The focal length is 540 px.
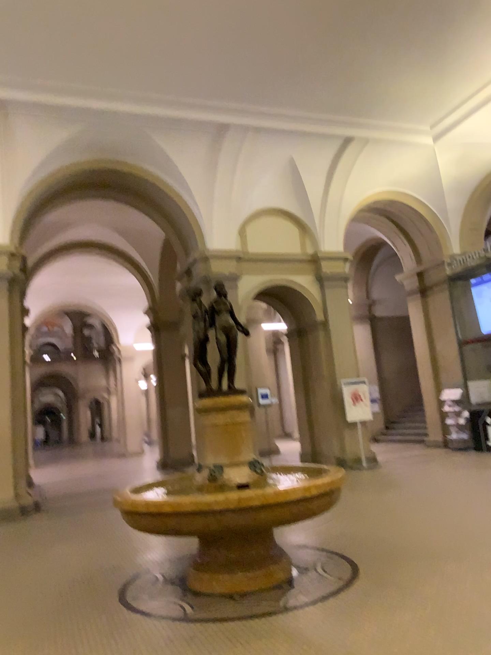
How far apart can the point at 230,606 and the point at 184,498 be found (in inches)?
33.8

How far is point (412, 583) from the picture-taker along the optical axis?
3811mm

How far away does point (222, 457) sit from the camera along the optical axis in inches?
183

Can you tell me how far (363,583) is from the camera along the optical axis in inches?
154

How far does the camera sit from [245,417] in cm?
470

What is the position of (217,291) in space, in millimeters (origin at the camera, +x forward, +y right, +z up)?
(4875, -242, 258)

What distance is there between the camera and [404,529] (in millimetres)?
4723

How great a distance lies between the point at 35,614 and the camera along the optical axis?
387cm

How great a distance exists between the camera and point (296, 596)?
12.7 ft

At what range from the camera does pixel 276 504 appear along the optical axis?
12.4ft

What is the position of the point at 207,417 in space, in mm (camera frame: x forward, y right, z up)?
(4602, -315, -818)

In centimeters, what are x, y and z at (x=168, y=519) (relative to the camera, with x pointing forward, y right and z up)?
(377, -52, -138)

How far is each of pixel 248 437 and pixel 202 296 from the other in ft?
4.26

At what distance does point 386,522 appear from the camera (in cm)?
494
